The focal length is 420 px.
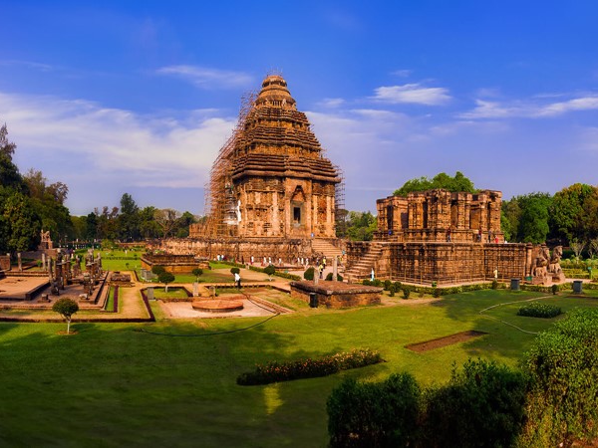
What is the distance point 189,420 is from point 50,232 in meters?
70.2

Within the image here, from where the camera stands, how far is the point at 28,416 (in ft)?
25.9

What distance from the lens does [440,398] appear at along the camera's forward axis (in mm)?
6774

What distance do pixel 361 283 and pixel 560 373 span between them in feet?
77.3

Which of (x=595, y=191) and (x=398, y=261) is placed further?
(x=595, y=191)

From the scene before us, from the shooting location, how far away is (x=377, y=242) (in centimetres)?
3611

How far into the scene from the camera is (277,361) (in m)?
12.2

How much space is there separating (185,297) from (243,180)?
128ft

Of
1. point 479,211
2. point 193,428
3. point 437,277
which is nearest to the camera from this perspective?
point 193,428

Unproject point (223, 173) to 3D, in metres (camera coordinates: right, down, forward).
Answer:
(-12.10, -8.11, 68.40)

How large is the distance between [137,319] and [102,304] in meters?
3.87

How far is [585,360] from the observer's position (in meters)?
8.49

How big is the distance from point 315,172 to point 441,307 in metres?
45.0

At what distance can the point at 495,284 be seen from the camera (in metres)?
29.1

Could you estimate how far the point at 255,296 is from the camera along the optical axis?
25.3m

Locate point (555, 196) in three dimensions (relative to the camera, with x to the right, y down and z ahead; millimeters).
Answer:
(40159, -4293, 65836)

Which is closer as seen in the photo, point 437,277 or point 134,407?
point 134,407

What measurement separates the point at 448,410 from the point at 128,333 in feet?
38.9

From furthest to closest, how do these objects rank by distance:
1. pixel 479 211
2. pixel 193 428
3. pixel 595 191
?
pixel 595 191 > pixel 479 211 > pixel 193 428

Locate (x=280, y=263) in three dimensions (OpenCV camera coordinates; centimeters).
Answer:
(-210, 451, 4862)

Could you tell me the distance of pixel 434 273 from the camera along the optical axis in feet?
102

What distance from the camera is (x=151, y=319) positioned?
17.6m

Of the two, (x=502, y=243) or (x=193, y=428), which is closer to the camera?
(x=193, y=428)
